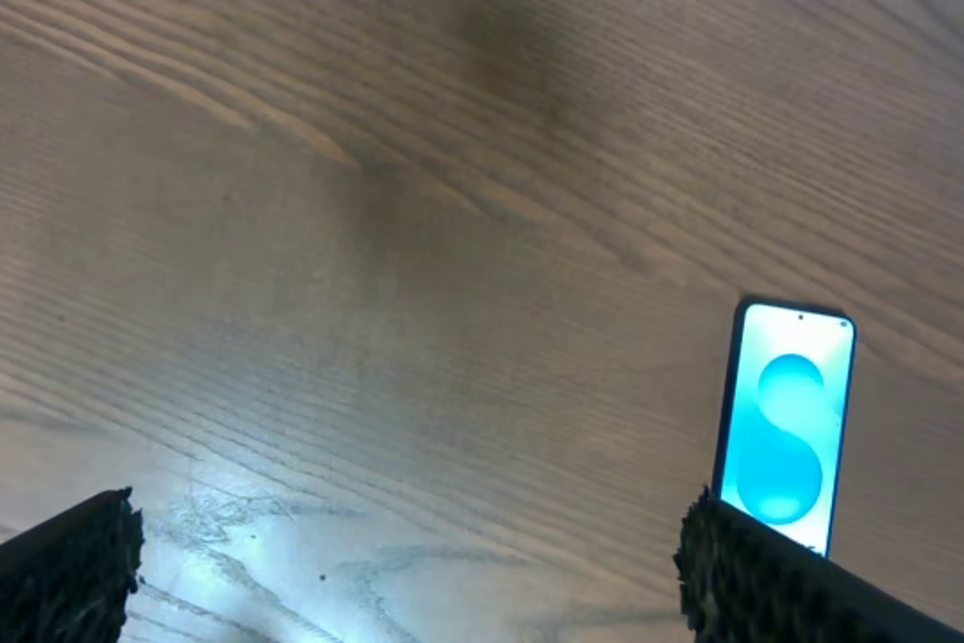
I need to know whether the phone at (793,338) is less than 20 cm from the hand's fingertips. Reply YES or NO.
NO
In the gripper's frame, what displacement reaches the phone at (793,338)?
22.7 cm right, then 8.8 cm down, then 23.5 cm forward
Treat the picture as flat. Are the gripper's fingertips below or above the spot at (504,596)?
above
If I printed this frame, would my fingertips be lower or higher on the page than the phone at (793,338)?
lower
